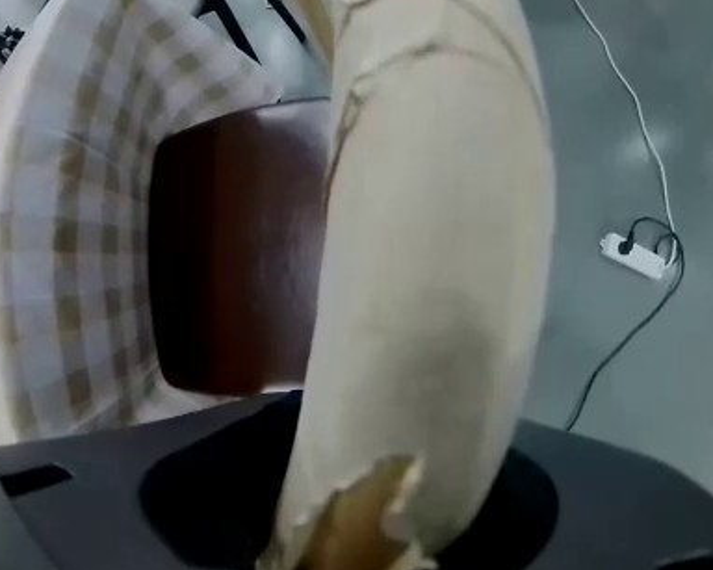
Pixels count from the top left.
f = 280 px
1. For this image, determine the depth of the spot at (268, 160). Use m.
0.318 meters.
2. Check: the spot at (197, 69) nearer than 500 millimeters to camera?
Yep.
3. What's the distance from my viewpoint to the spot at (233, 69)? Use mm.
345 millimeters.
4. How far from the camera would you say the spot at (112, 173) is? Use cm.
22.1 centimeters.
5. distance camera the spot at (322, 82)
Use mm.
723 millimeters.
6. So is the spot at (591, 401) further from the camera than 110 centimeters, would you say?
Nope.
